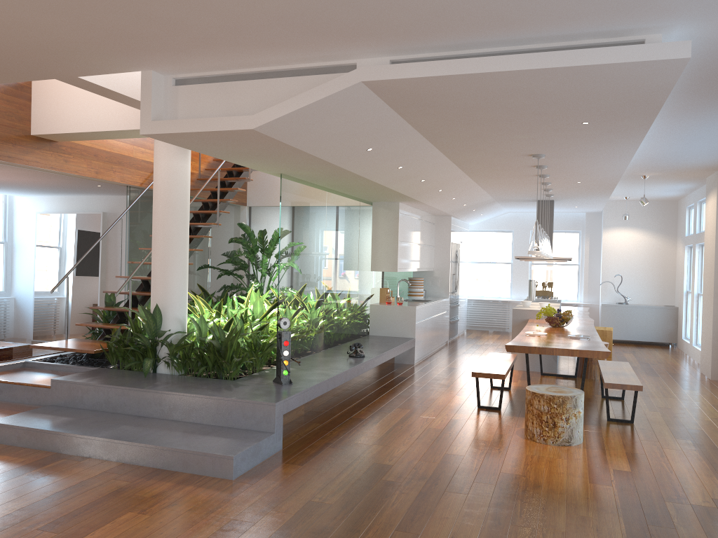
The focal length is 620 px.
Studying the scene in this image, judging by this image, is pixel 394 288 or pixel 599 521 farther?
pixel 394 288

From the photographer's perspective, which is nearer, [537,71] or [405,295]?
[537,71]

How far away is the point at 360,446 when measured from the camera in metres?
4.78

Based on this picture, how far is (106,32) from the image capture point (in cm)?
358

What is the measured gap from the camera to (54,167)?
6.35 metres

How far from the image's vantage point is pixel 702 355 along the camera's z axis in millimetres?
8558

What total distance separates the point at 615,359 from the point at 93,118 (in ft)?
26.4

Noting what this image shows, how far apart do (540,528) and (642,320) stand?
30.1 feet

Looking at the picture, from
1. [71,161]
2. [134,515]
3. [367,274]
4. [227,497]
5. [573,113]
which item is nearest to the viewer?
[134,515]

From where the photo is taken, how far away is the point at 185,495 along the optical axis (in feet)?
12.2

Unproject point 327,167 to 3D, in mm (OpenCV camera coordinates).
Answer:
(-290, -920, 5645)

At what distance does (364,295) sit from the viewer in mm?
8633

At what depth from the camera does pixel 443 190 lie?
824 cm

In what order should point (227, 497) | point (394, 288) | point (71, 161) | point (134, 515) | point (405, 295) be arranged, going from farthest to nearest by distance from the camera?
point (405, 295)
point (394, 288)
point (71, 161)
point (227, 497)
point (134, 515)

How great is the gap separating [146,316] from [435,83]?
3.30 m

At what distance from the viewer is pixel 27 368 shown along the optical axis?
6.00m

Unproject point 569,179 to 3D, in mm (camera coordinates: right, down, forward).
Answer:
(2663, -1133, 7884)

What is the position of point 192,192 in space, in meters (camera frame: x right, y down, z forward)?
(-2.32, -1.06, 8.67)

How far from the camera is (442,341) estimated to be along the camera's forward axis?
34.4 ft

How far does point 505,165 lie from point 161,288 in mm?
3875

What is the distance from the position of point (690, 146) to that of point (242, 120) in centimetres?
484

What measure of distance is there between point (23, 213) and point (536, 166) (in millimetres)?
8248

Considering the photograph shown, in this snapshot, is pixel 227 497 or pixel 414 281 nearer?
pixel 227 497
